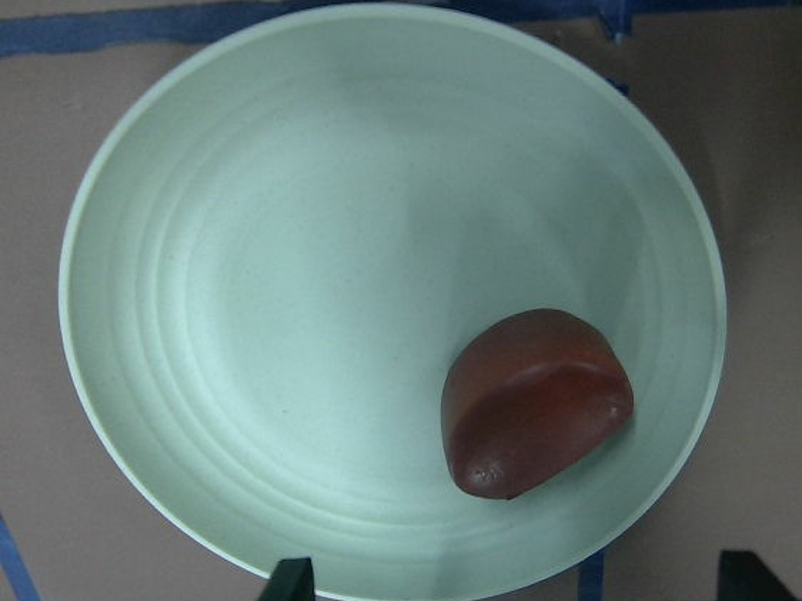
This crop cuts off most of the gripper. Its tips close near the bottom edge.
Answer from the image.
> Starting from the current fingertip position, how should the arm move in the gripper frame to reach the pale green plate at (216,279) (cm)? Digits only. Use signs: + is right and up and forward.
[-9.2, 6.9, 6.2]
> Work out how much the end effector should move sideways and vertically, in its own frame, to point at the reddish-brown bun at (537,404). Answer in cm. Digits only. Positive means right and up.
[1.0, 3.4]
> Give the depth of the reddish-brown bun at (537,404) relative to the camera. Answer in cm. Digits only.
19.3
